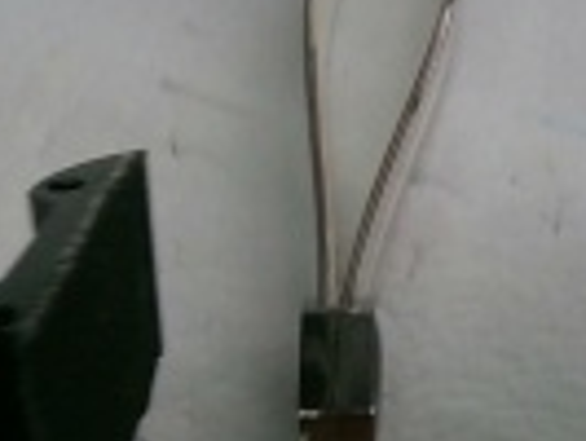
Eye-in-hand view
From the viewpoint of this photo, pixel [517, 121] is 0.136 m away.
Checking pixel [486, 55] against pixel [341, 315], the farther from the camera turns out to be pixel [486, 55].
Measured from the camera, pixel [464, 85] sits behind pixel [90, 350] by 0.059 m.
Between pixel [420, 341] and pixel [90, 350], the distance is 0.052 m.
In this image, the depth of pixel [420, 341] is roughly 0.121 m.
